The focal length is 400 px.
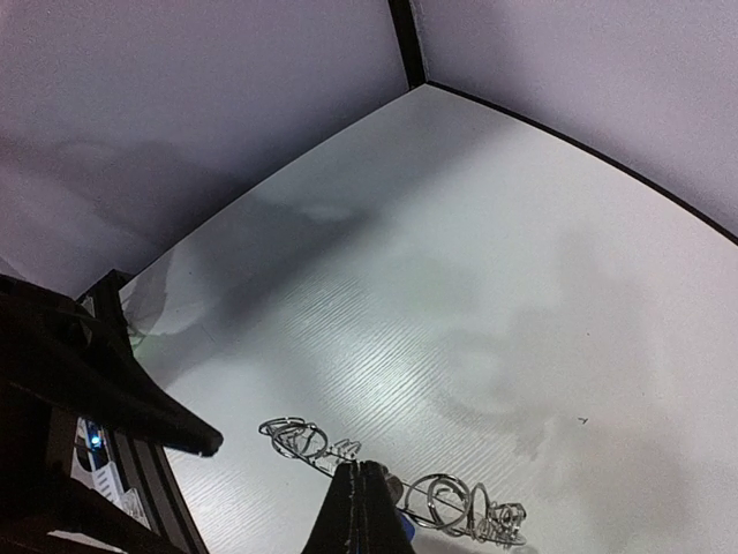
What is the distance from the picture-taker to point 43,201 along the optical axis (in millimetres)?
482

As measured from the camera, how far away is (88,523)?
0.110 metres

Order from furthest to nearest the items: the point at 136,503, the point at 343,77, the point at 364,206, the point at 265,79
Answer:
the point at 343,77, the point at 265,79, the point at 364,206, the point at 136,503

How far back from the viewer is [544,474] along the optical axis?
0.291m

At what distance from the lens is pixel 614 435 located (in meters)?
0.289

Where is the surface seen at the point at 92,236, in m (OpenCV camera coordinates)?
(-0.455, -0.073, 0.570)

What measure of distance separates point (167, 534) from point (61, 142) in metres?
0.554

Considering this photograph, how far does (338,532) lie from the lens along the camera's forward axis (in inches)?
2.47

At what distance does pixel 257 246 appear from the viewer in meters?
0.555

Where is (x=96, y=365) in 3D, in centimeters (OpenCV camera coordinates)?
(-9.4, 3.1, 11.8)

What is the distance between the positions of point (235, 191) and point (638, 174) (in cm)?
68.0

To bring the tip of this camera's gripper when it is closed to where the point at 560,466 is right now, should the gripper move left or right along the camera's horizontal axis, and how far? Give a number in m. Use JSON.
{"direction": "right", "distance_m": 0.178}

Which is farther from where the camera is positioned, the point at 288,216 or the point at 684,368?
the point at 288,216

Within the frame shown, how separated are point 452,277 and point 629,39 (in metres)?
0.382

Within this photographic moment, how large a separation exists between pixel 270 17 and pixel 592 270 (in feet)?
1.978

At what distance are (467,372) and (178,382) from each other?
0.346m

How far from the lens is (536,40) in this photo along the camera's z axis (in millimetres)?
473

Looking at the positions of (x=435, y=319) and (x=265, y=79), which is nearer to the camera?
(x=435, y=319)

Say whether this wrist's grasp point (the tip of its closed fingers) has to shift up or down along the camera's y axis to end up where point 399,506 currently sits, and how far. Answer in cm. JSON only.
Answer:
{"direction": "down", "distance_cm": 15.1}

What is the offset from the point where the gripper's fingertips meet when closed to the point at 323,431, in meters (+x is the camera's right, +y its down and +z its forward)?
(-0.035, 0.099, 0.279)

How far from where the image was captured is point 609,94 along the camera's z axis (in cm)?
42.9

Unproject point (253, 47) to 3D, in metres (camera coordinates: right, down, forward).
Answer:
(-0.173, -0.378, 0.558)

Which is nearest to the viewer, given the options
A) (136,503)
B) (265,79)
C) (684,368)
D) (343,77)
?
(684,368)

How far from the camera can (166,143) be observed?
567mm

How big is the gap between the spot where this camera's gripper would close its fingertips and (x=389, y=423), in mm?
283

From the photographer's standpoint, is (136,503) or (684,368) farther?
(136,503)

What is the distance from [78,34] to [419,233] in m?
0.558
